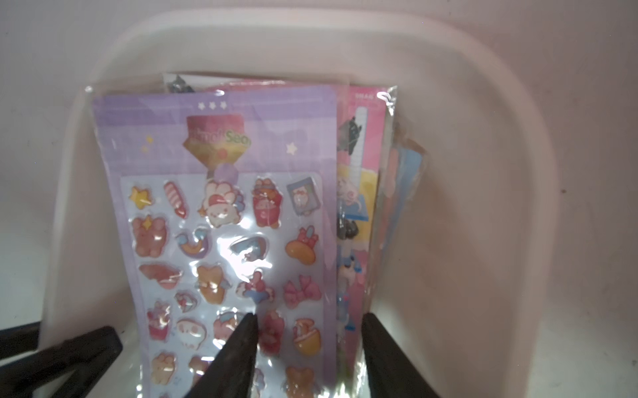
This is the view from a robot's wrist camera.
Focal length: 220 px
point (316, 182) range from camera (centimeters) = 9.2
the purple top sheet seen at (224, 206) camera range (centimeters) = 9.7
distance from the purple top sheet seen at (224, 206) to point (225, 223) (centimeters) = 0.7
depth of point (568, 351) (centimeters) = 11.0
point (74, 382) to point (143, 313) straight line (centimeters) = 3.4
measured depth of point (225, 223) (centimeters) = 9.9
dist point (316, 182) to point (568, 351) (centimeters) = 14.8
